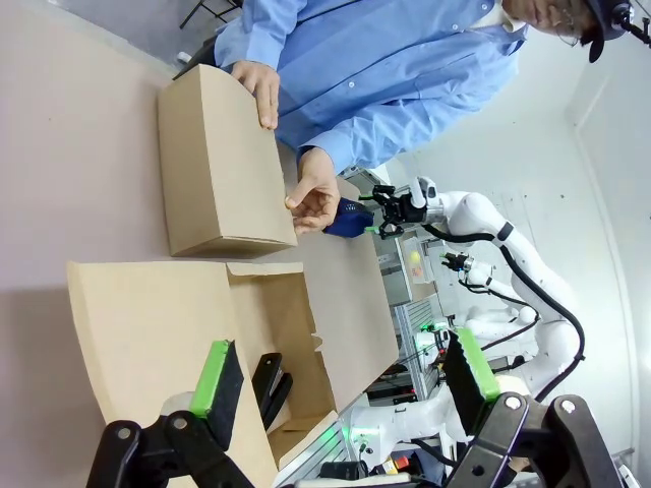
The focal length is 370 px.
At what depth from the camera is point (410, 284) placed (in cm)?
208.1

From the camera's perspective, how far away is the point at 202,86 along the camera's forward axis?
42.0cm

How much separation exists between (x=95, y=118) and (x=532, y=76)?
330.7cm

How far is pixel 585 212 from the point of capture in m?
2.831

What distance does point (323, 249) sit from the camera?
0.863 meters

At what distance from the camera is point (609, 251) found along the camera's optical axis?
2.660 m

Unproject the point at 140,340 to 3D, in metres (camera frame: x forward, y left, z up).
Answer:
(0.248, 0.139, -0.068)

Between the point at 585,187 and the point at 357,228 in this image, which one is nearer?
the point at 357,228

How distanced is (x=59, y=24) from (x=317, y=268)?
2.205 ft

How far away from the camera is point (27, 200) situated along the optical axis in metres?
0.267

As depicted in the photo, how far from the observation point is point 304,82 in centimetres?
69.2

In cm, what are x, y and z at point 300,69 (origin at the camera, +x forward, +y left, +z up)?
(67.0, 4.9, 35.6)

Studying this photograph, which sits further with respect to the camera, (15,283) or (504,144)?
(504,144)

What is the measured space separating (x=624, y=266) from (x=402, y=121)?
3134mm

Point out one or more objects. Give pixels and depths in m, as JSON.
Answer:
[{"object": "box", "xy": [154, 316], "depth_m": 0.269}]

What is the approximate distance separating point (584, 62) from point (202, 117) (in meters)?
3.429

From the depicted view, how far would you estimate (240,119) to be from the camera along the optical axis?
48.9cm

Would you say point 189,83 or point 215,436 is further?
point 189,83
